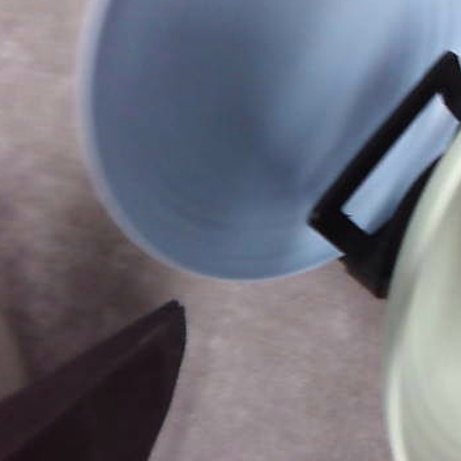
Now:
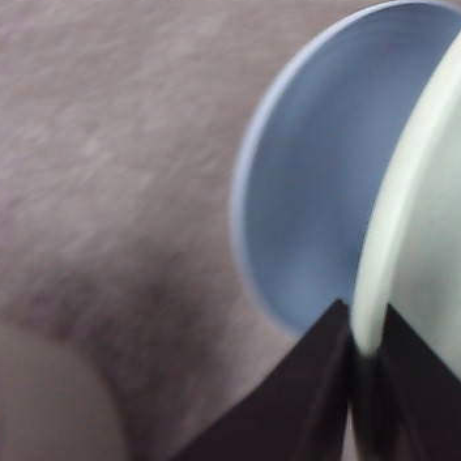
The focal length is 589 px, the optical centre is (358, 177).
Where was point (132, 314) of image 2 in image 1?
[48, 240]
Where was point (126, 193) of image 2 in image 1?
[44, 102]
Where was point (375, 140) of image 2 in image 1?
[296, 22]
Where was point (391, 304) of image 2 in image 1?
moved
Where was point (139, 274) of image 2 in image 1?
[56, 195]
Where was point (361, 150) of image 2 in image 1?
[276, 36]
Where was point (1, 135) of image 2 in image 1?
out of view
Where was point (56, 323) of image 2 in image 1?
out of view
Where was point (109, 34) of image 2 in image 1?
out of view
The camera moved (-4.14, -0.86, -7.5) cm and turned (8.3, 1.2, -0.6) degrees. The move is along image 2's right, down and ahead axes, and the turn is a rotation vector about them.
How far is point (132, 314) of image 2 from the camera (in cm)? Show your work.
Match in image 1: (48, 240)
Lens distortion: small
Corrected for the turn = (48, 240) rotated by (-8.3, -1.2, 0.6) degrees = (22, 326)
Parallax in x = 22 - 132 = -110 px
Pixels from centre = 22 - 358 = -336 px
Depth = (focal length × move right - pixels from centre × move ahead) / parallax = (589 × (-4.14) - (-336) × (-7.5)) / (-110) = (-2438.46 - 2520) / (-110) = -4958.46 / (-110) = 45.1 cm
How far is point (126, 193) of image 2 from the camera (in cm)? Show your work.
Match in image 1: (44, 102)
Lens distortion: small
Corrected for the turn = (44, 102) rotated by (-8.3, -1.2, 0.6) degrees = (31, 184)
Parallax in x = 31 - 126 = -95 px
Pixels from centre = 31 - 358 = -327 px
Depth = (focal length × move right - pixels from centre × move ahead) / parallax = (589 × (-4.14) - (-327) × (-7.5)) / (-95) = (-2438.46 - 2452.5) / (-95) = -4890.96 / (-95) = 51.5 cm
